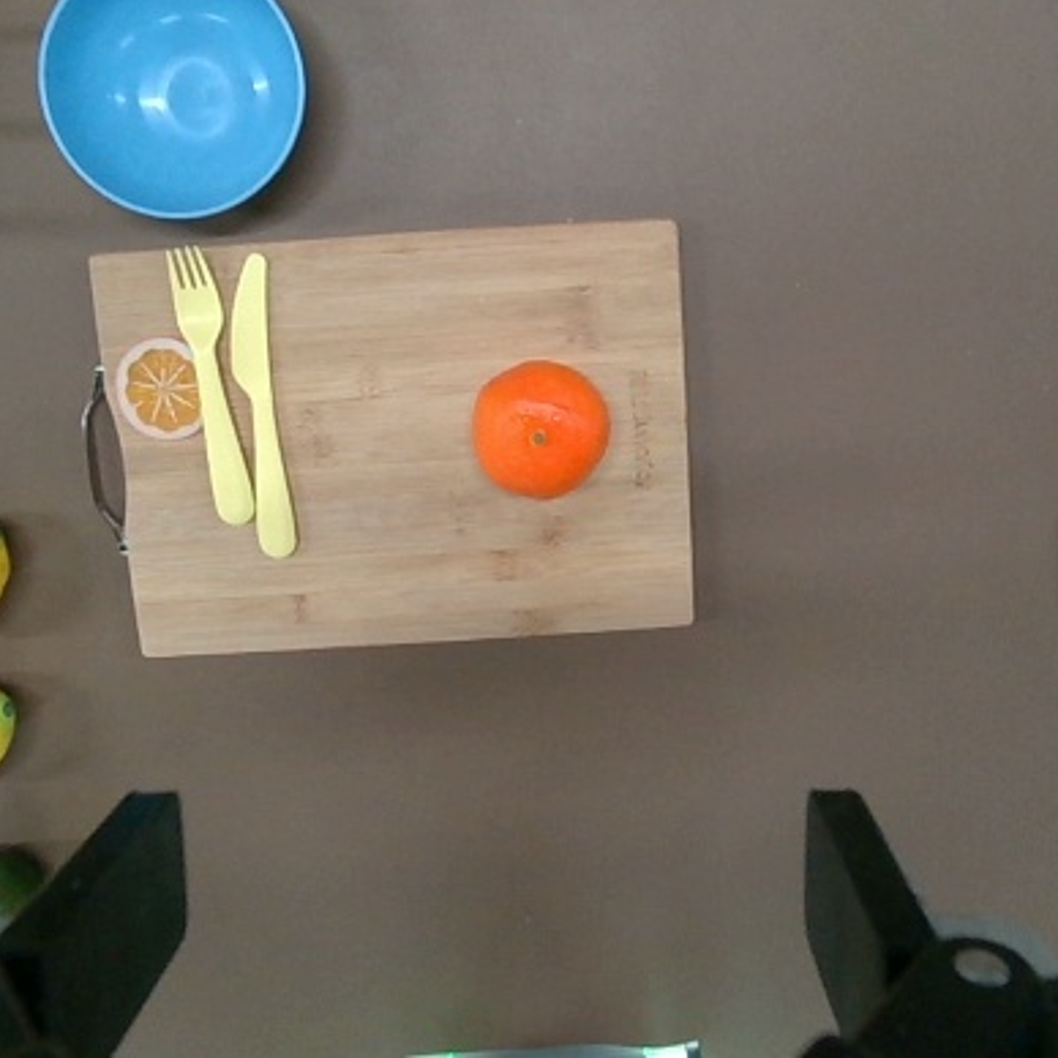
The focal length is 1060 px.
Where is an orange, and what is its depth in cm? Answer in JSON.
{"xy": [159, 388], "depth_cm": 59.5}
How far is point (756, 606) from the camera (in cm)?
63.8
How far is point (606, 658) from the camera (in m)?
0.641
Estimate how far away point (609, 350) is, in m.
0.600
